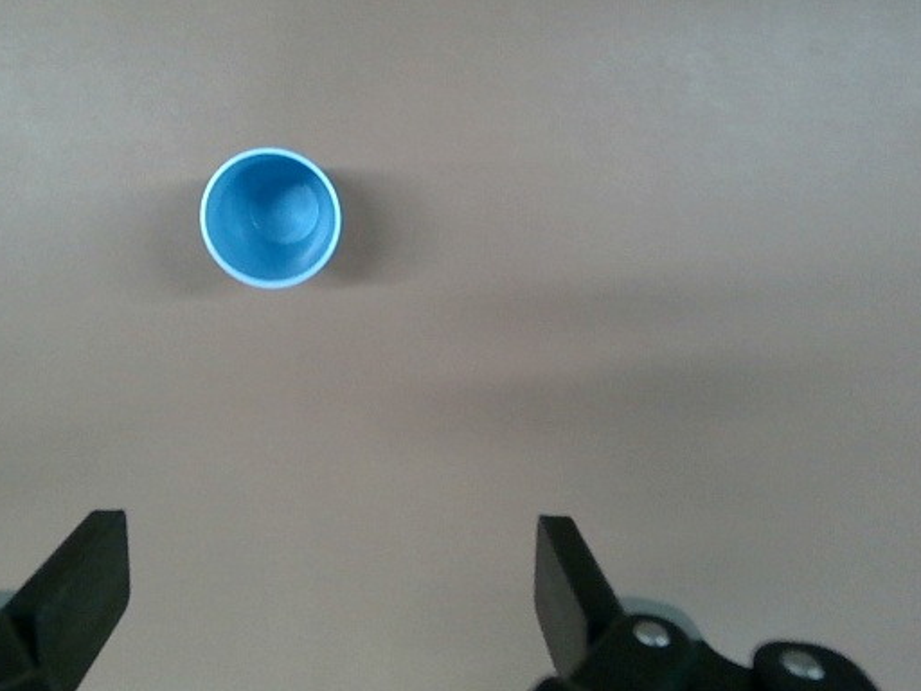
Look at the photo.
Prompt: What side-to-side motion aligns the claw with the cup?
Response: left 68 mm

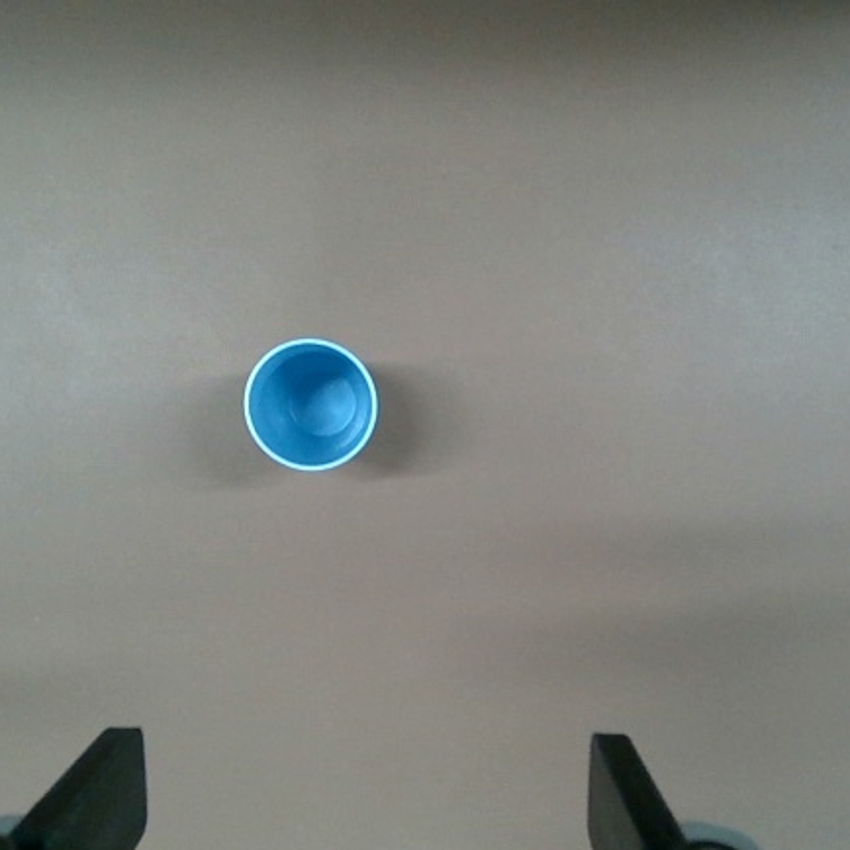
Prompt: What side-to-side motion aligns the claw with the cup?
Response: left 67 mm

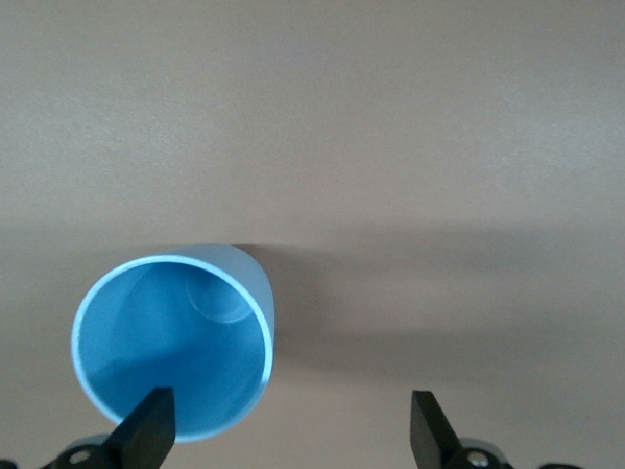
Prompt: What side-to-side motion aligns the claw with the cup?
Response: left 76 mm

